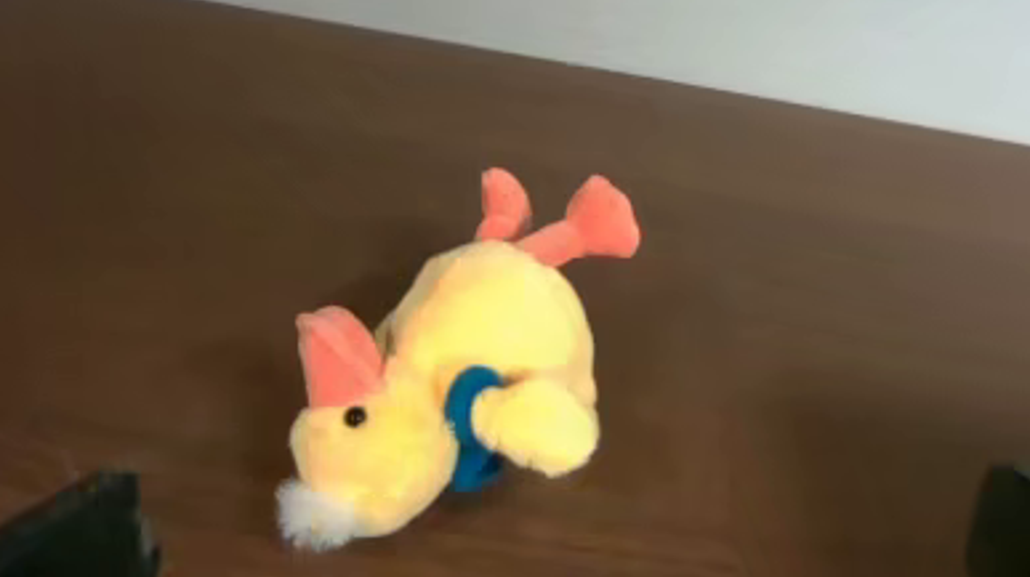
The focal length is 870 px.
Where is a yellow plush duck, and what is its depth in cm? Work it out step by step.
Location: (451, 392)
Opposite edges: (301, 344), (592, 379)
Size in pixels = sqrt((592 - 301)^2 + (379 - 344)^2) = 293 px
Real size ≈ 9.5 cm
Depth = focal length * real size / size in pixels = 870 * 9.5 / 293 = 28.2 cm
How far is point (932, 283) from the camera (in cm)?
44.5
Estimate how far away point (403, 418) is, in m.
0.262
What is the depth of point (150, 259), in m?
0.371
